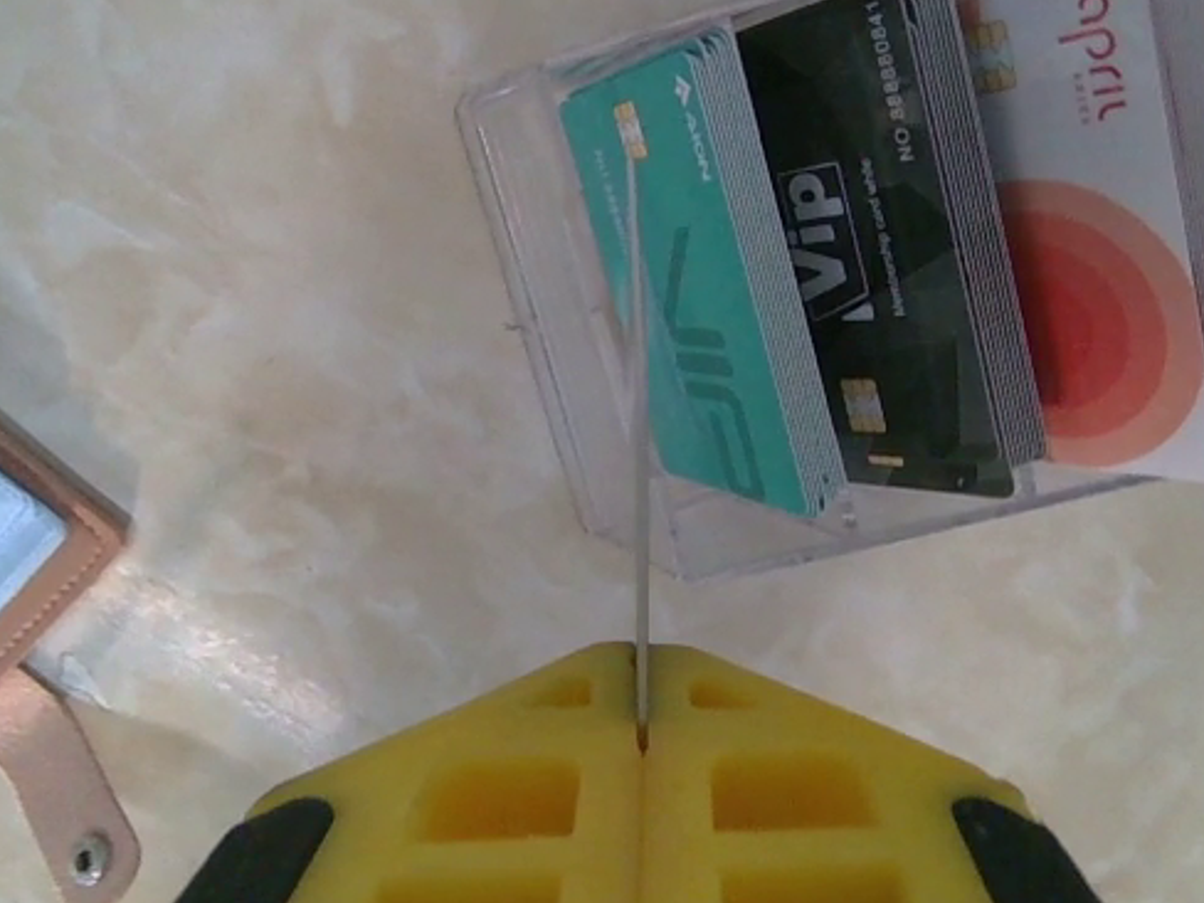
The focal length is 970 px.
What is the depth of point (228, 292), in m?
0.214
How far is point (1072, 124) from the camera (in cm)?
15.6
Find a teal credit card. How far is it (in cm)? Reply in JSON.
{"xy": [724, 432], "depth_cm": 19.2}
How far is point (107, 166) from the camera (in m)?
0.207
